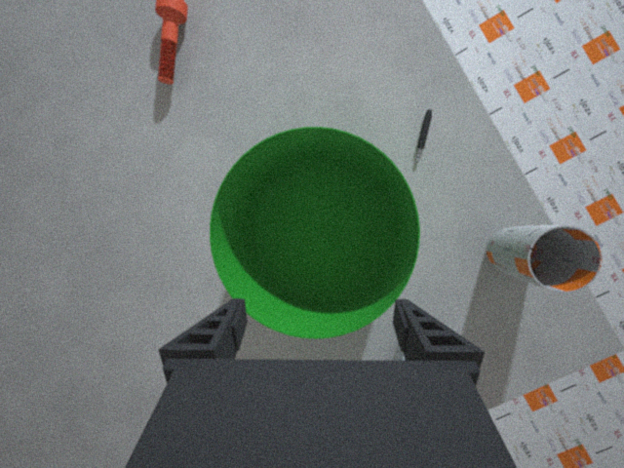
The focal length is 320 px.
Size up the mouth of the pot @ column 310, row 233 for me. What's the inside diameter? 0.149 metres.
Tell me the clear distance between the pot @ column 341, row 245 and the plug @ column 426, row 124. 0.039 metres.
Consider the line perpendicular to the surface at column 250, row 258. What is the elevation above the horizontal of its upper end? 0°.
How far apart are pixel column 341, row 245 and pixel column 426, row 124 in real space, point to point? 0.144 metres.
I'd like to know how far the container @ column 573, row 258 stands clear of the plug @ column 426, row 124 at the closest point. 0.101 metres.
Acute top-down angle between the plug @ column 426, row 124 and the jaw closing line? 77°.
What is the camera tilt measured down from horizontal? 82°.
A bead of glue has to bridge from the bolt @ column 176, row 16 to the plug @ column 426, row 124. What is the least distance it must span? 0.260 metres.
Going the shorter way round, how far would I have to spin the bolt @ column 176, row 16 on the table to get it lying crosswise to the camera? 84°.
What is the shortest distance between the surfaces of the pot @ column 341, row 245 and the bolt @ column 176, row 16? 0.147 metres.
